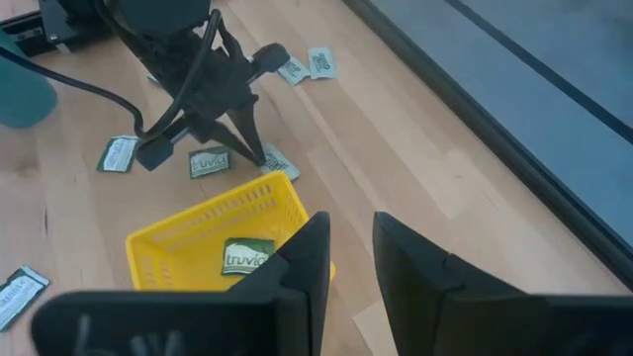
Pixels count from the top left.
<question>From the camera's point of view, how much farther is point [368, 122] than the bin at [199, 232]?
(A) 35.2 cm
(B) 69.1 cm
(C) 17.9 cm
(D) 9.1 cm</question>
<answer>D</answer>
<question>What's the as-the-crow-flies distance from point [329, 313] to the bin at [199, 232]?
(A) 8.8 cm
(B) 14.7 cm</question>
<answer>B</answer>
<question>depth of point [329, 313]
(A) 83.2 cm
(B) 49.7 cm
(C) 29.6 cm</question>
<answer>C</answer>
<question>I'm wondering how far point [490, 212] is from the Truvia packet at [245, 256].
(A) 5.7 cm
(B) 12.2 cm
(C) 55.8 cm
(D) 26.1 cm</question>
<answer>D</answer>
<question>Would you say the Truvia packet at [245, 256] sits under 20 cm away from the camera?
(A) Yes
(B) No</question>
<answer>B</answer>
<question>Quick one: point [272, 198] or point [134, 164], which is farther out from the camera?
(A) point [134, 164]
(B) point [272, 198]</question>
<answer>A</answer>
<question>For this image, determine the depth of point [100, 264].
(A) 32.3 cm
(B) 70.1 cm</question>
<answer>A</answer>
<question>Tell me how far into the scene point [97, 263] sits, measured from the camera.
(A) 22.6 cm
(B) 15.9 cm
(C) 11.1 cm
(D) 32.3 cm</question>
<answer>D</answer>
